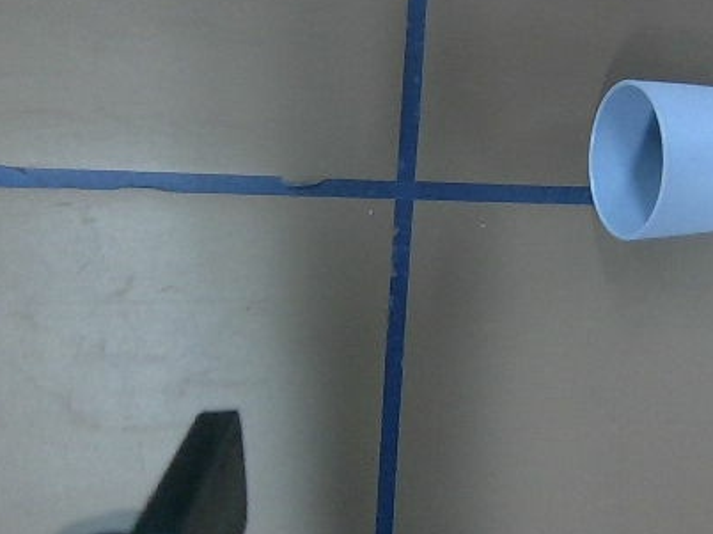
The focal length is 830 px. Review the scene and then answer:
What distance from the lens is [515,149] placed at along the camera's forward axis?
1.420ft

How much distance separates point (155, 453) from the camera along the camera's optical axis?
458 millimetres

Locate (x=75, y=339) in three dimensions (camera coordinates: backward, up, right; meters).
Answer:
(-0.440, -0.037, -0.143)

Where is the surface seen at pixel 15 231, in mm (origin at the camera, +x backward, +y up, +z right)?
(-425, 18, -167)

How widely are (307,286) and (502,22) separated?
0.560ft

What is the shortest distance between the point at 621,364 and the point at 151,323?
259 millimetres

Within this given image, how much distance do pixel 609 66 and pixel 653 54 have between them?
0.025 m

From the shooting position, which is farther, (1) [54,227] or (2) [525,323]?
(2) [525,323]

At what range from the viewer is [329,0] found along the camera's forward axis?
0.408 metres

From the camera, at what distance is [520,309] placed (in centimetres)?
45.4

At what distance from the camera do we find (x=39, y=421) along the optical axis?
44.9cm

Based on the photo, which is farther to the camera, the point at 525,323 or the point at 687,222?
the point at 525,323

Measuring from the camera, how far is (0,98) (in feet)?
1.343

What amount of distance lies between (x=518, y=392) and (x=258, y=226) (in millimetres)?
172

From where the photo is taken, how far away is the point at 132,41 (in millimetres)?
407

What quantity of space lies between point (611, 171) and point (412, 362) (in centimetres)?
14.9

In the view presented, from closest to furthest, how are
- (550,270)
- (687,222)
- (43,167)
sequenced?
(687,222)
(43,167)
(550,270)

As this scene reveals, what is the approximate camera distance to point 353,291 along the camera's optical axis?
445mm

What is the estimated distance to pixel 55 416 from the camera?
44.9 cm

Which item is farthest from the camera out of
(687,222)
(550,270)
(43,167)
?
(550,270)

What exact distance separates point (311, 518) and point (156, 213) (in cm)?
18.9

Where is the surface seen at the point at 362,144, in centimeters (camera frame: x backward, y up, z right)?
(-42.6, 6.3, 0.3)
